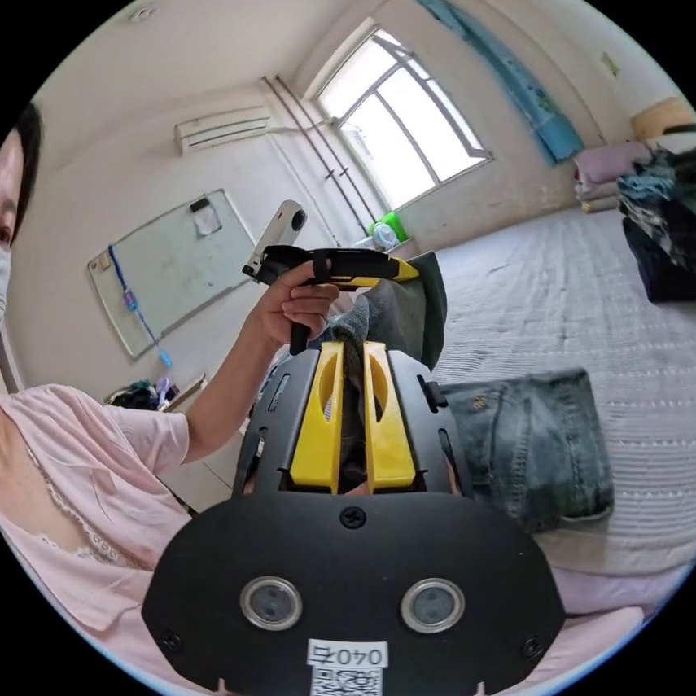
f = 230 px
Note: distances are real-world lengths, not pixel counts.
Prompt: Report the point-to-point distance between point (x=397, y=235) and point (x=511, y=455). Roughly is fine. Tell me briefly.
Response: distance from point (x=397, y=235) to point (x=511, y=455) is roughly 2.6 meters

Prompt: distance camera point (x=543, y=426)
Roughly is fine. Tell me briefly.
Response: Measured from the camera, point (x=543, y=426) is 0.2 meters away.

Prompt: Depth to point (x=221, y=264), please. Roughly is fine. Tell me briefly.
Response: The camera sees point (x=221, y=264) at a depth of 1.7 meters.

